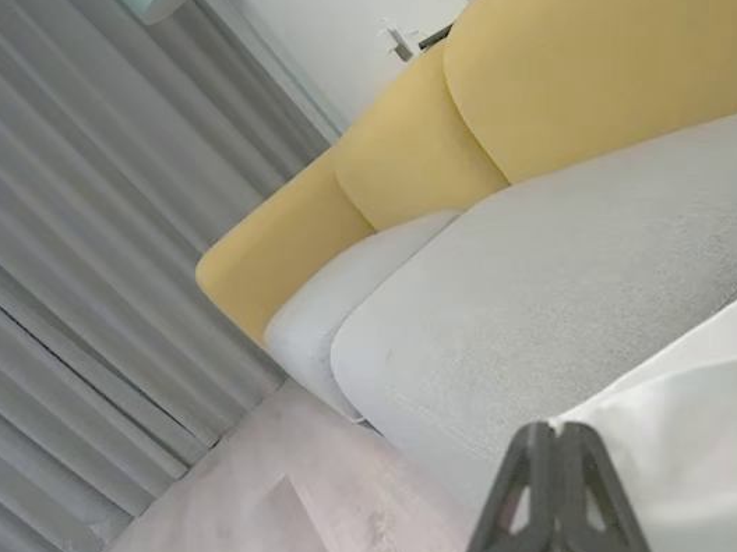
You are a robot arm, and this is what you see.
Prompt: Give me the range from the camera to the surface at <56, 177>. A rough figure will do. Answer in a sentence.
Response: Measured from the camera, the surface at <56, 177> is 337 cm away.

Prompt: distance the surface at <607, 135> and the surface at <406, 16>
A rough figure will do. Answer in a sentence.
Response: Taking depth into account, the surface at <607, 135> and the surface at <406, 16> are 113 cm apart.

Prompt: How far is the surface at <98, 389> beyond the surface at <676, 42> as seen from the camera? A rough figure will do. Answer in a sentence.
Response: The distance from the camera to the surface at <98, 389> minus the distance to the surface at <676, 42> comes out to 247 cm.

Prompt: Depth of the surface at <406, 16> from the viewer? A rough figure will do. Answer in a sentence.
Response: Seen from the camera, the surface at <406, 16> lies at a depth of 212 cm.

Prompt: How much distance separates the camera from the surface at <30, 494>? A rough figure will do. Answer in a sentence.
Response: The distance between the lens and the surface at <30, 494> is 327 cm.

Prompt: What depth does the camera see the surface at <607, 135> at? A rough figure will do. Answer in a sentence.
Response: The range from the camera to the surface at <607, 135> is 115 cm.

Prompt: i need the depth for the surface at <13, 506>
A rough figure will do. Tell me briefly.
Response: The scene depth at the surface at <13, 506> is 326 cm.

